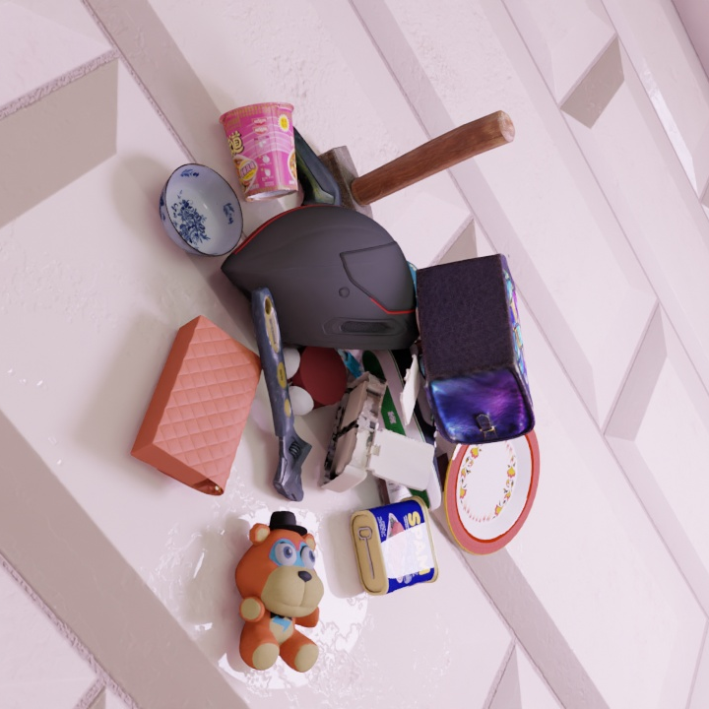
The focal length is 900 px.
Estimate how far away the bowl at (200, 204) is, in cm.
107.6
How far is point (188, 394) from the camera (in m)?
0.978
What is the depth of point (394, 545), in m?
1.153
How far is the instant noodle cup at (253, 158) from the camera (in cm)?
116.1
